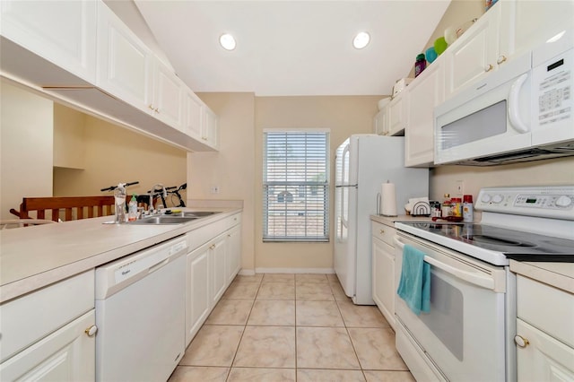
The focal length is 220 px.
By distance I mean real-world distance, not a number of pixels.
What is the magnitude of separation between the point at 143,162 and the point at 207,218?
8.35ft

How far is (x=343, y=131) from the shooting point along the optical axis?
3055 millimetres

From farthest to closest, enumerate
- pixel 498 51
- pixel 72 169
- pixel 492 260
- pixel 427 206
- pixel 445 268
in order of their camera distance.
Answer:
1. pixel 72 169
2. pixel 427 206
3. pixel 498 51
4. pixel 445 268
5. pixel 492 260

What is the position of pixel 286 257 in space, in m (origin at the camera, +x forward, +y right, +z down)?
(3.08, -0.01, 0.94)

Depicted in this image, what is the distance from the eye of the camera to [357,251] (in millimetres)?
2199

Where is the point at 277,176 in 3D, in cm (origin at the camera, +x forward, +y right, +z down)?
(312, -13, -21)

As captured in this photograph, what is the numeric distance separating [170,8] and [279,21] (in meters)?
1.06

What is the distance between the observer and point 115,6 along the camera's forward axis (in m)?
2.04

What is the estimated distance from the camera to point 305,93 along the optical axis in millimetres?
3033

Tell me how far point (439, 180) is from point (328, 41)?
1878 mm

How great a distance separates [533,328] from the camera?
0.70 metres

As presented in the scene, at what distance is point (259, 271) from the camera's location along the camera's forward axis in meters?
3.07

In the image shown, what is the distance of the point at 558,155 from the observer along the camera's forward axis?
115 centimetres

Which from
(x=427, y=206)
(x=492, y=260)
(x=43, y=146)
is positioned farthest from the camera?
(x=43, y=146)

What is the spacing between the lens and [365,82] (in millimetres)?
2850

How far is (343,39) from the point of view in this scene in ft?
7.80

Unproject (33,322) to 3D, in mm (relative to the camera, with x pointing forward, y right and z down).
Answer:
(582, -673, 349)

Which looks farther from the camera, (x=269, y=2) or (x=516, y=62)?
(x=269, y=2)

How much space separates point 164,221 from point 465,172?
2660 mm

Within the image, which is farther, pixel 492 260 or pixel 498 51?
pixel 498 51

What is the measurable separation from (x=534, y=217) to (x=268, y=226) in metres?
2.54

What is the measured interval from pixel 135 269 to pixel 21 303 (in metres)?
0.38

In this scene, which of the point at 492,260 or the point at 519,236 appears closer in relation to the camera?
the point at 492,260
